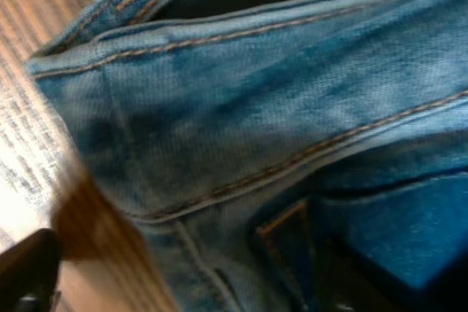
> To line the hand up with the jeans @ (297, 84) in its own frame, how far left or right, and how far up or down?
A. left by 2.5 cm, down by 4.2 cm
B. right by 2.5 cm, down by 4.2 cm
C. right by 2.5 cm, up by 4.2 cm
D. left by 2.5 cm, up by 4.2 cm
C
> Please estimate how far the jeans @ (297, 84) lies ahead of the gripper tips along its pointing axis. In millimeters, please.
9 mm
